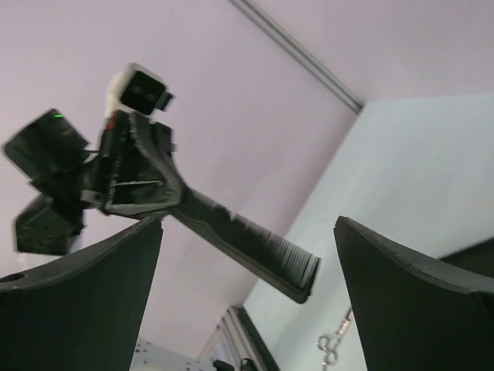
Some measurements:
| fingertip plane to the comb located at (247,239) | 15 mm. |
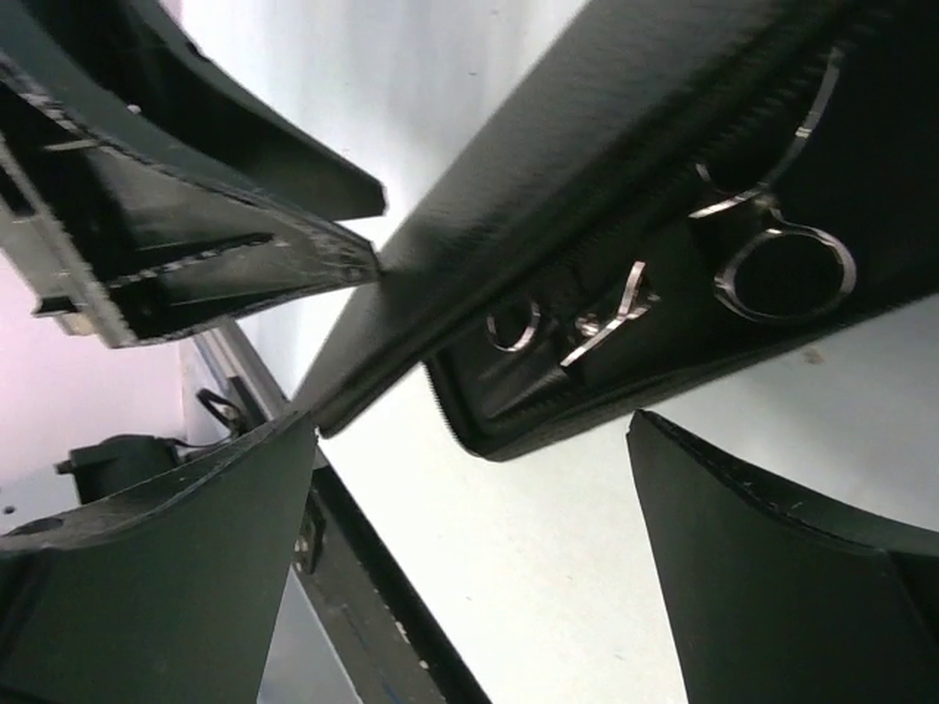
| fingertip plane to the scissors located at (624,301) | 44 mm. |
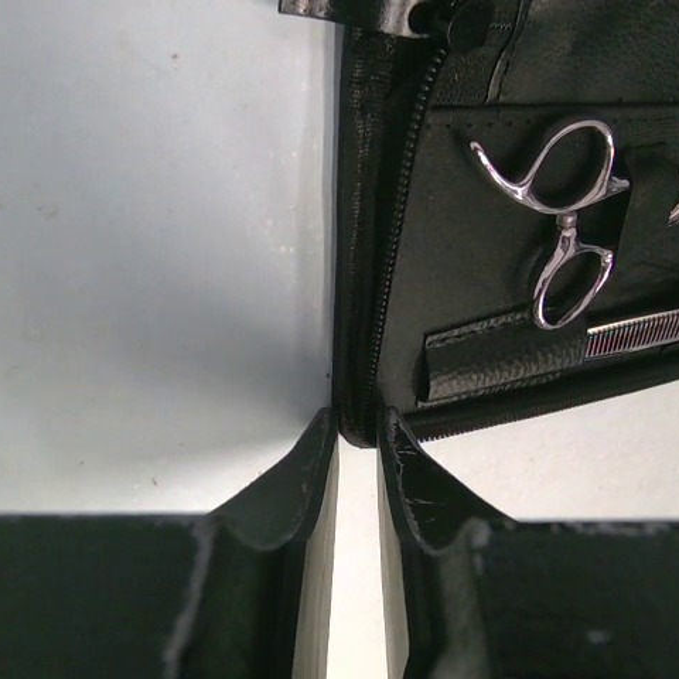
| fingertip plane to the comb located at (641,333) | 30 mm. |
